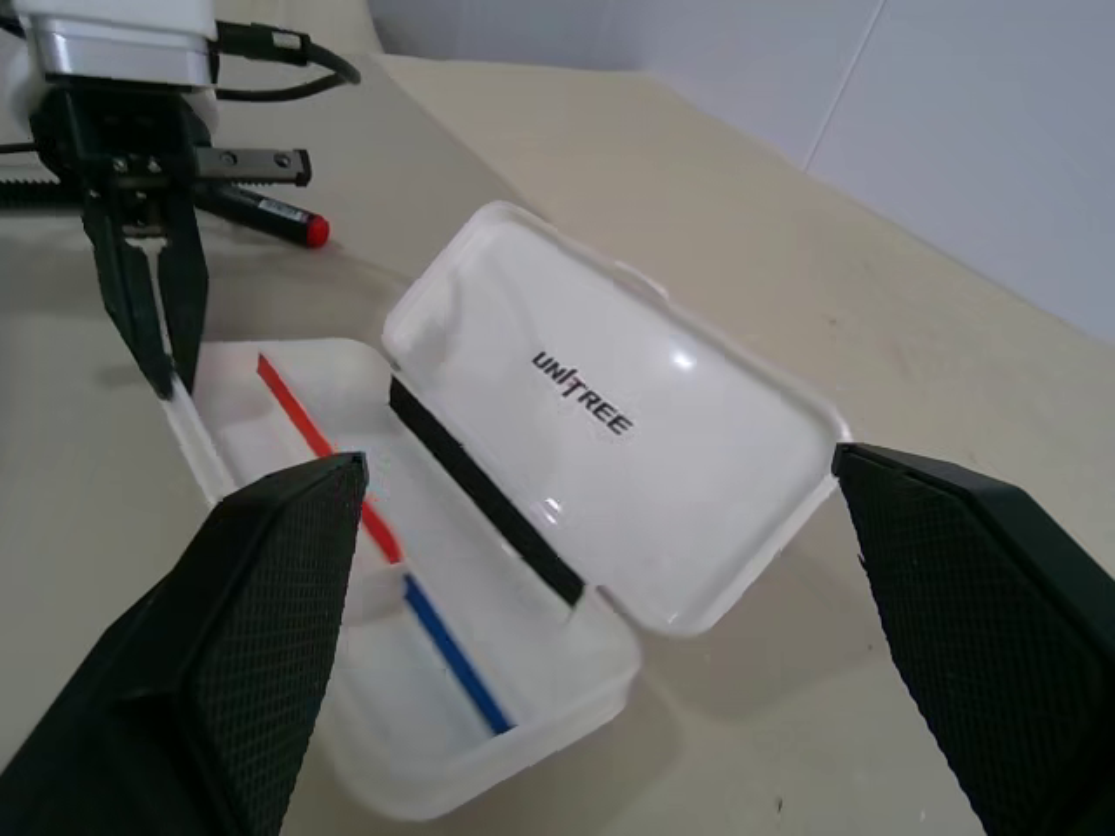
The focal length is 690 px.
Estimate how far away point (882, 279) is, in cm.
54.7
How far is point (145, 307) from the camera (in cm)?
24.9
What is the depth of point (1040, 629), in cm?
6.2
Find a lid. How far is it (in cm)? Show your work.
Location: (664, 457)
Opposite edges: (522, 513), (680, 313)
Span in pixels = √((680 - 522)² + (513 - 313)²) = 255 px
Physical span ≈ 8.9 cm
Depth = focal length · physical span / span in pixels = 690 · 8.9 / 255 = 24.1 cm
